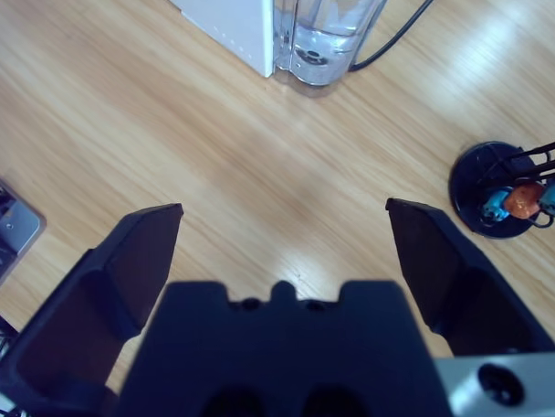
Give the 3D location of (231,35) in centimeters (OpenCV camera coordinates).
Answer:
(-4.7, -17.6, 28.4)

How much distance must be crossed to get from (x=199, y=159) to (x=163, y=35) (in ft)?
0.489

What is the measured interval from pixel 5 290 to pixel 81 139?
0.179 metres

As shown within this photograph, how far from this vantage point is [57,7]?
31.7 centimetres

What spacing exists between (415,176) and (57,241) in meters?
0.397

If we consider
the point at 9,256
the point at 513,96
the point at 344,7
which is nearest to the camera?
the point at 344,7

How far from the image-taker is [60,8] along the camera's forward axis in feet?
1.041

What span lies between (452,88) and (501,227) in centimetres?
16.9

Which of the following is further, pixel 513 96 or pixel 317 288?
pixel 513 96

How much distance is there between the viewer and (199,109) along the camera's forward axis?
30.8 cm

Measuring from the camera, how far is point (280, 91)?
0.312 metres

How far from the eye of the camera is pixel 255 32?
251 millimetres

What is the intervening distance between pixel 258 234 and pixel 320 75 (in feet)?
0.573

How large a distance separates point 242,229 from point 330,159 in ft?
0.413

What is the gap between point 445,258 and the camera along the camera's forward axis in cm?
7.9

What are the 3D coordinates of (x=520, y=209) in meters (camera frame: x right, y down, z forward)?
(0.220, 0.001, 0.235)

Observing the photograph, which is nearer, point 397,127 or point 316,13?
point 316,13

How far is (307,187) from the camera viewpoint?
0.987 feet

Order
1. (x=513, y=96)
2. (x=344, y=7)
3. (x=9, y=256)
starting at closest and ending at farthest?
(x=344, y=7) → (x=9, y=256) → (x=513, y=96)

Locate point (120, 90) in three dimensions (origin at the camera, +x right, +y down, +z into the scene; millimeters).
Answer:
(-172, -129, 308)

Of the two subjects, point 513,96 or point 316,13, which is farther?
point 513,96

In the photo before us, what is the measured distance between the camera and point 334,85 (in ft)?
0.982

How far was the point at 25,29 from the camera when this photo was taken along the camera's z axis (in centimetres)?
31.4
